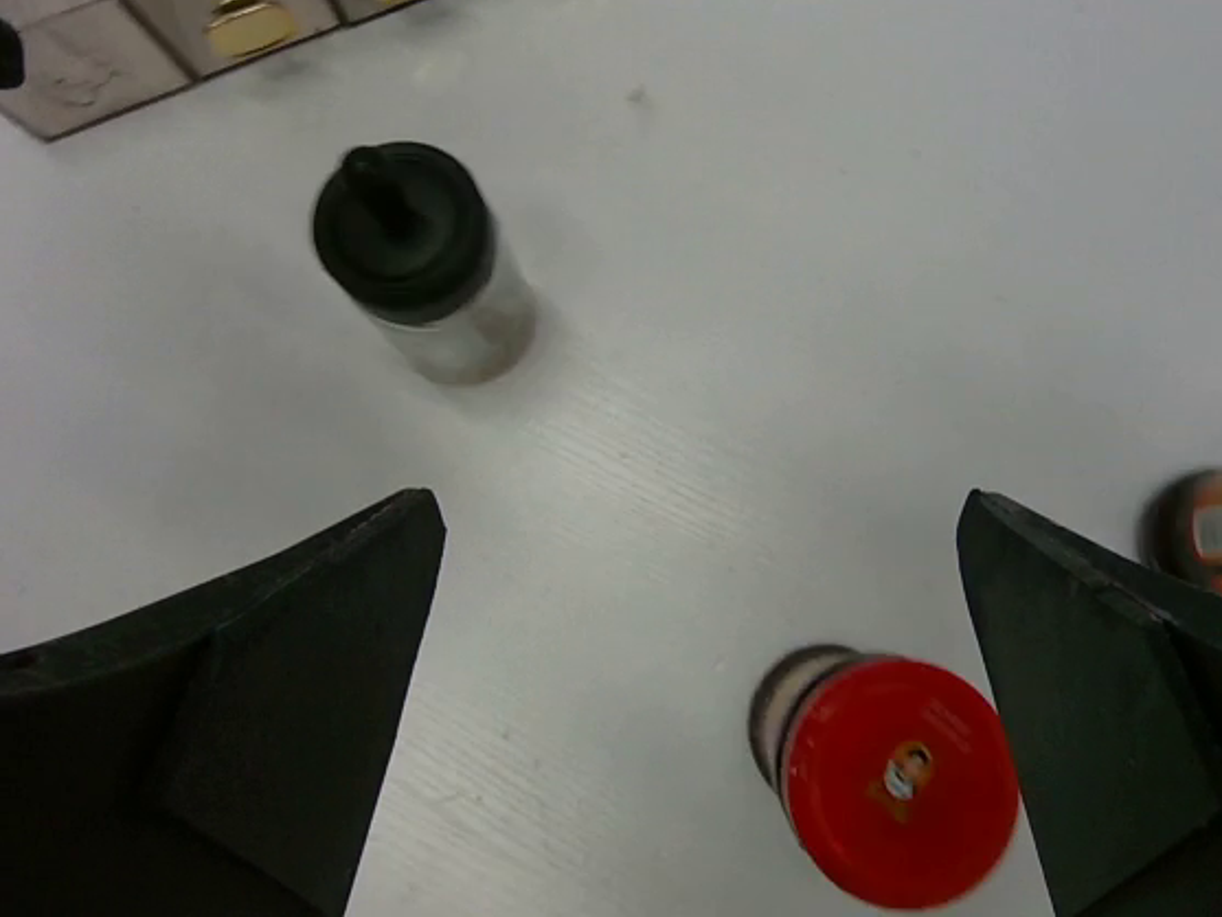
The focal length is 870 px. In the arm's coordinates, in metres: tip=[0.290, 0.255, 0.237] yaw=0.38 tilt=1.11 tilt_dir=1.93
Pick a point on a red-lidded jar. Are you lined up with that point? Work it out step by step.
Red-lidded jar: pixel (880, 751)
Going straight down, the gripper lands at: (682, 573)
Offset right in the picture ≈ 0.054 m
Offset up in the picture ≈ -0.055 m
Picture right, in the arm's axes = (cos(yaw), sin(yaw)) = (cos(0.38), sin(0.38)) = (0.929, 0.371)
Picture up, in the arm's axes = (-sin(yaw), cos(yaw)) = (-0.371, 0.929)
Move = offset right · picture right + offset up · picture up = 0.054 · (0.929, 0.371) + (-0.055) · (-0.371, 0.929) = (0.071, -0.031) m
New position = tip + move = (0.290, 0.255) + (0.071, -0.031) = (0.361, 0.224) m
Length of the move = √(0.071² + (-0.031)²) = 0.077 m
Lined up (within 0.02 m)? 0.077 ≥ 0.02, so no
